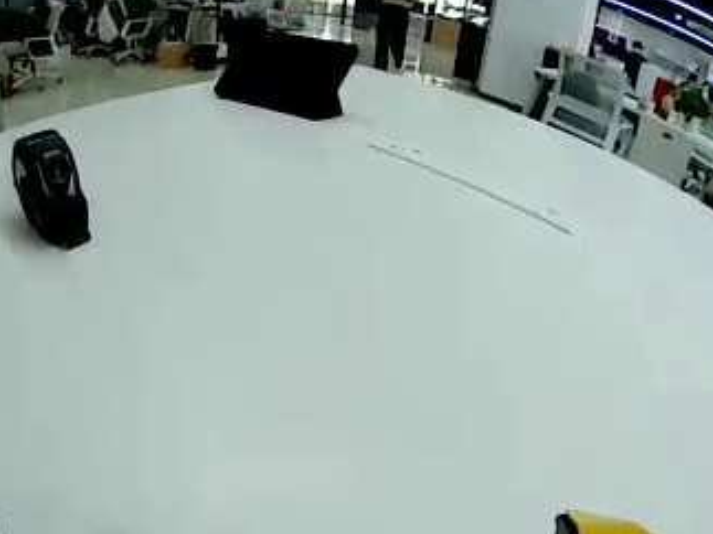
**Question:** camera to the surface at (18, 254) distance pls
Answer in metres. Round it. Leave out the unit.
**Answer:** 0.32

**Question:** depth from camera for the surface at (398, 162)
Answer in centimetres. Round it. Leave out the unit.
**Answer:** 62

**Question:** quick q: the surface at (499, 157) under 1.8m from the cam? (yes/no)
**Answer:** Yes.

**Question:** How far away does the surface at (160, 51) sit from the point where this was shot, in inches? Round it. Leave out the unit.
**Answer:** 167

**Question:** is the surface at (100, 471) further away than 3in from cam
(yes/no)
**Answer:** Yes.

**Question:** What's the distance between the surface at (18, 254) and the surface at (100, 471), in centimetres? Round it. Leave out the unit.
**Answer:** 23

